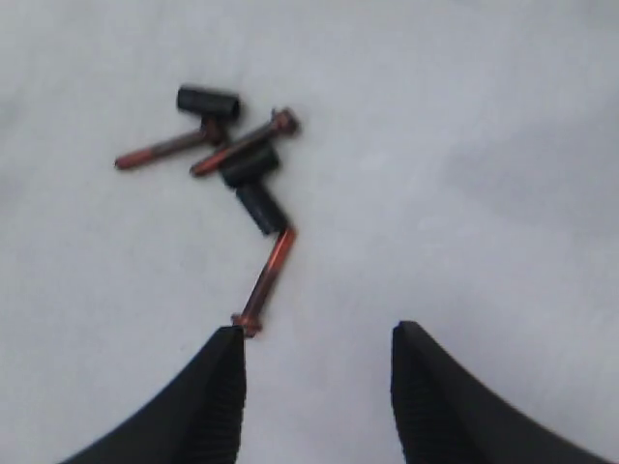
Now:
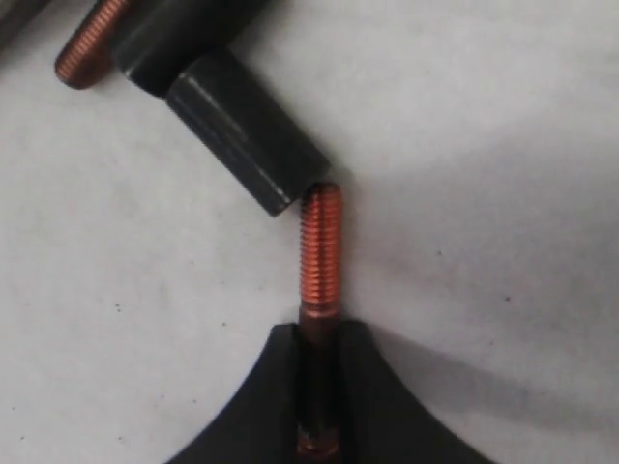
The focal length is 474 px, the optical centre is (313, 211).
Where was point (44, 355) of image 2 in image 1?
[145, 289]
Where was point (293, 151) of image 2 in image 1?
[278, 221]
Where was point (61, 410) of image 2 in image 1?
[144, 316]
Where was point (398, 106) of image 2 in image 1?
[315, 213]
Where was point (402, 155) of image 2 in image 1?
[314, 229]
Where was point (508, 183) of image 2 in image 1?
[347, 245]
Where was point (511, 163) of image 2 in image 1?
[348, 239]
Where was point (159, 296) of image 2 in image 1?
[207, 269]
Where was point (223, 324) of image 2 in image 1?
[232, 284]
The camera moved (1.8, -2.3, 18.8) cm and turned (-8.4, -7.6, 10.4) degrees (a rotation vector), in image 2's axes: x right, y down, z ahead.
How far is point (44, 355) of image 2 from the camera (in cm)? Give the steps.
In image 1: (145, 289)
Lens distortion: small
With the camera's turn undone = (145, 289) rotated by (8.4, 7.6, -10.4) degrees = (225, 240)
Disparity in x = 225 - 44 = 181 px
Pixels from centre = 225 - 313 = -88 px
Depth = (focal length · move right - pixels from centre · move ahead) / disparity = (474 · 1.8 - (-88) · 18.8) / 181 = (853.2 - (-1654.4)) / 181 = 2507.6 / 181 = 13.9 cm
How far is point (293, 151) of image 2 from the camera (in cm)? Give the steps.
In image 1: (278, 221)
Lens distortion: small
With the camera's turn undone = (278, 221) rotated by (8.4, 7.6, -10.4) degrees = (337, 152)
Disparity in x = 337 - 293 = 44 px
Pixels from centre = 337 - 313 = 24 px
Depth = (focal length · move right - pixels from centre · move ahead) / disparity = (474 · 1.8 - 24 · 18.8) / 44 = (853.2 - 451.2) / 44 = 402 / 44 = 9.1 cm
